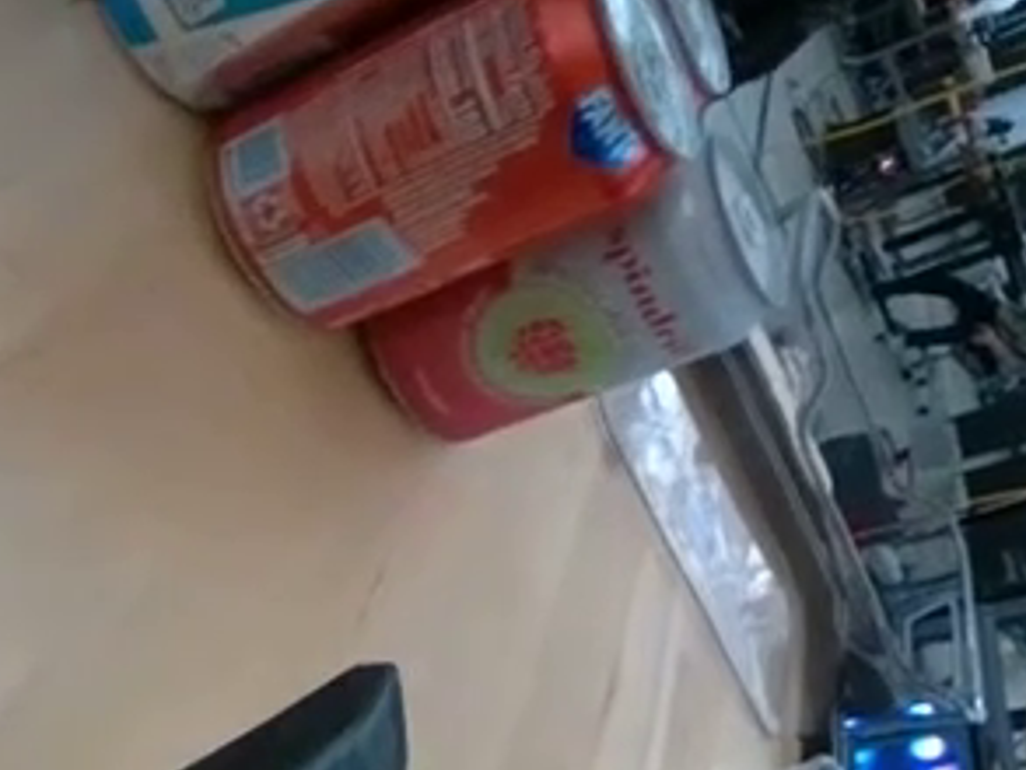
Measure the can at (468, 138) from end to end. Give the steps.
Physical span ~ 12.4 cm
Edges: (238, 257), (671, 35)
Span in pixels = sqrt((671 - 238)**2 + (257 - 35)**2) = 487 px
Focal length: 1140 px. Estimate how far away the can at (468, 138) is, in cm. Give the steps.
Distance from the camera = focal length * physical span / span in pixels = 1140 * 12.4 / 487 = 29.0 cm
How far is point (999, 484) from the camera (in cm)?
361.5
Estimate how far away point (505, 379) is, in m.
0.340
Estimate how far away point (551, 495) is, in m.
0.444
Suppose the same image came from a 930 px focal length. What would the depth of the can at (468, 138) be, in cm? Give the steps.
Distance from the camera = focal length * physical span / span in pixels = 930 * 12.4 / 487 = 23.7 cm
